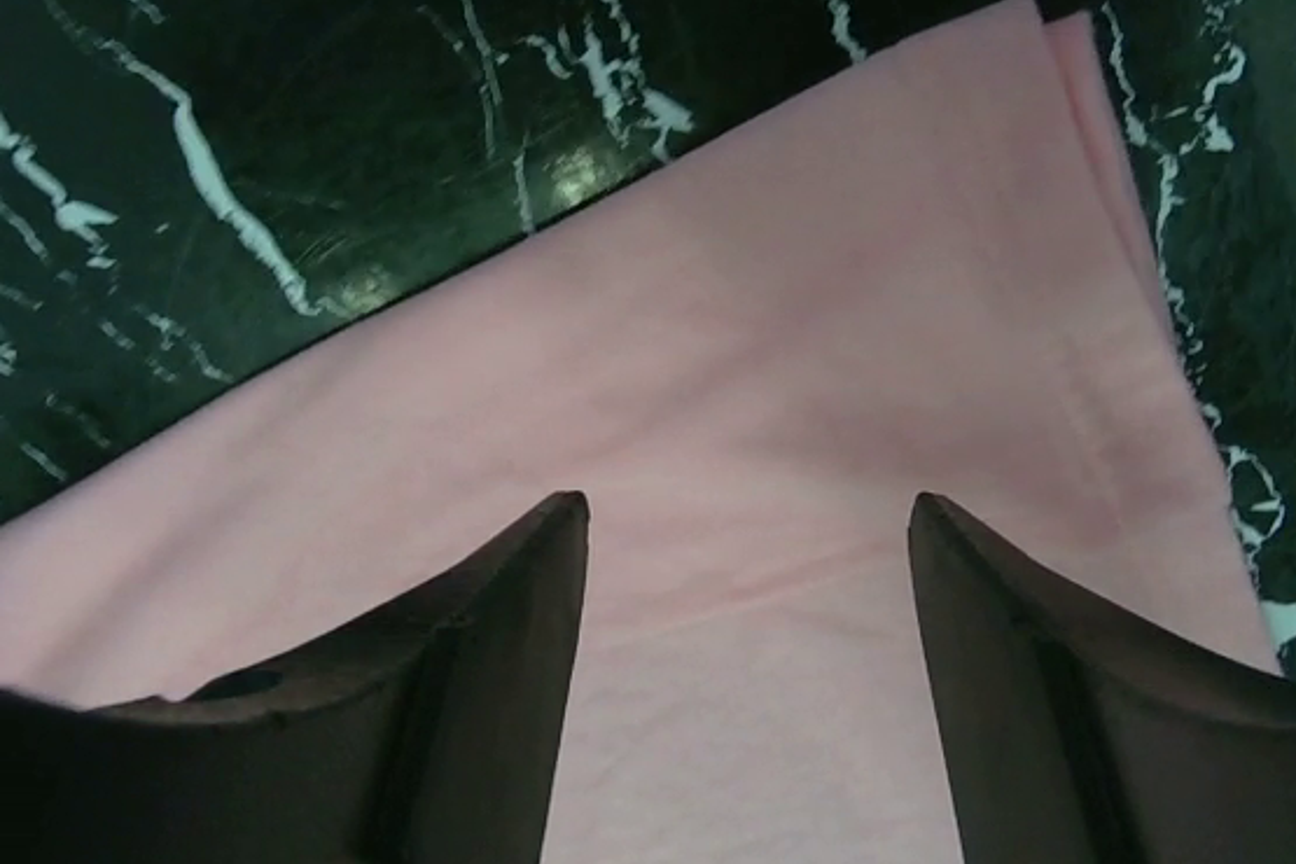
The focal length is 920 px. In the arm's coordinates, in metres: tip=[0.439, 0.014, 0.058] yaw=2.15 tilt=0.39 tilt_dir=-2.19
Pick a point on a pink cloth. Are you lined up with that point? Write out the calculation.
Pink cloth: pixel (883, 295)
Spot straight below the gripper: (784, 369)
Gap right in the picture ~ 0.019 m
Gap up in the picture ~ 0.018 m
Picture right, in the arm's axes = (cos(yaw), sin(yaw)) = (cos(2.15), sin(2.15)) = (-0.547, 0.837)
Picture up, in the arm's axes = (-sin(yaw), cos(yaw)) = (-0.837, -0.547)
Move = gap right * picture right + gap up * picture up = 0.019 * (-0.547, 0.837) + 0.018 * (-0.837, -0.547) = (-0.025, 0.006) m
Target = tip + move = (0.439, 0.014) + (-0.025, 0.006) = (0.414, 0.020) m
Distance to move = sqrt((-0.025)**2 + 0.006**2) = 0.026 m
Lined up (within 0.02 m)? 0.026 >= 0.02, so no
